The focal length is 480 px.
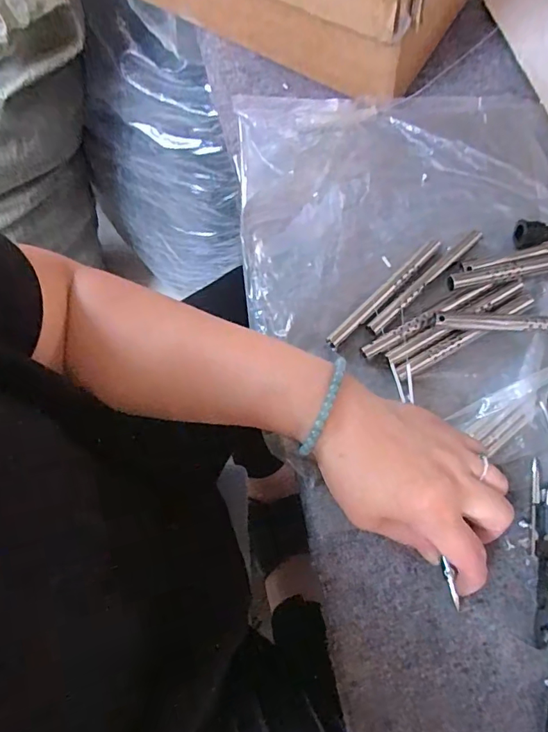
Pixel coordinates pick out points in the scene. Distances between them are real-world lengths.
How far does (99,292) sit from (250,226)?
12.6 centimetres

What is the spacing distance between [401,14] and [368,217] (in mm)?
121

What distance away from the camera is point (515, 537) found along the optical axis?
11.13 inches

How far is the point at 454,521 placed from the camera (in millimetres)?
245

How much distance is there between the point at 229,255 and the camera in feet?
2.72

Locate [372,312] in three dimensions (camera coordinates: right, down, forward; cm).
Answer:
(6.9, -3.7, 33.4)

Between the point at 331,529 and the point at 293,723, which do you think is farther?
the point at 293,723

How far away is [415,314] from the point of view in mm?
331

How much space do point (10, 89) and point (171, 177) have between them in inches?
8.79

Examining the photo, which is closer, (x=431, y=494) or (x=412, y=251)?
(x=431, y=494)

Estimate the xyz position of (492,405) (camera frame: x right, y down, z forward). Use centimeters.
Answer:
(14.5, 2.6, 30.5)

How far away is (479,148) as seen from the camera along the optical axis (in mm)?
371

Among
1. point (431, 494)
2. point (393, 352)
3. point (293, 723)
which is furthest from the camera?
point (293, 723)

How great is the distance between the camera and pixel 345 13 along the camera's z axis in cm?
33.5

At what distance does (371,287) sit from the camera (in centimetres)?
34.5

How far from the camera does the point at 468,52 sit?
406 mm

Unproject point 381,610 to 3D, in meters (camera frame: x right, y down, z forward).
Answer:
(0.065, 0.148, 0.275)

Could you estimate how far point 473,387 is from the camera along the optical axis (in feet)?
1.04

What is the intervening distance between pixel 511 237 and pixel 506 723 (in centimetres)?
31.6

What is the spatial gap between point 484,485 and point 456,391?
0.08m

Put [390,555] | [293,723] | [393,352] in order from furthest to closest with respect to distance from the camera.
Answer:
[293,723] → [393,352] → [390,555]

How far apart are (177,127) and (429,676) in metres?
0.64

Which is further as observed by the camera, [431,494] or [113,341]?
[113,341]
